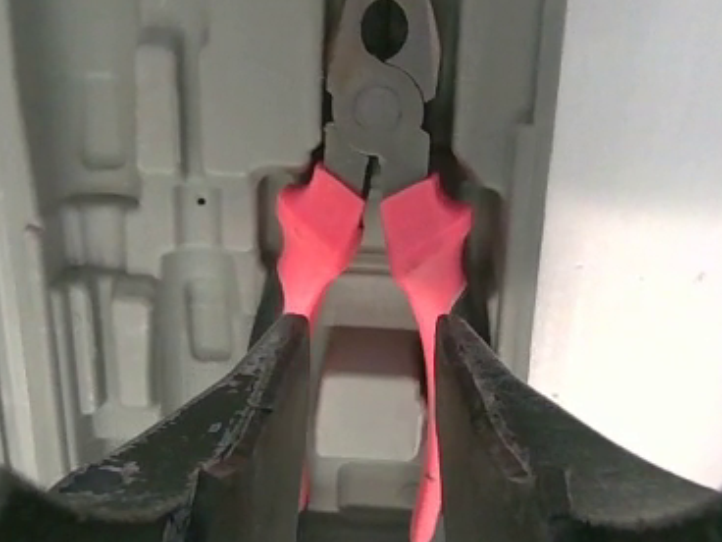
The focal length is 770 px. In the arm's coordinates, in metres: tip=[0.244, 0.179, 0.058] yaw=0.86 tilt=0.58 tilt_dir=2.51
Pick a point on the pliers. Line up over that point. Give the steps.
Pliers: at (383, 57)
Going straight down, the gripper lands at: (377, 256)
Error right in the image ≈ 0.002 m
Error up in the image ≈ 0.049 m
Image right, in the arm's axes = (cos(yaw), sin(yaw)) = (cos(0.86), sin(0.86)) = (0.652, 0.758)
Image up, in the arm's axes = (-sin(yaw), cos(yaw)) = (-0.758, 0.652)
Move = error right × image right + error up × image up = 0.002 × (0.652, 0.758) + 0.049 × (-0.758, 0.652) = (-0.036, 0.033) m
Goal = tip + move = (0.244, 0.179) + (-0.036, 0.033) = (0.208, 0.212) m
Distance to move = √((-0.036)² + 0.033²) = 0.049 m
Already lined up (within 0.02 m)? 0.049 ≥ 0.02, so no
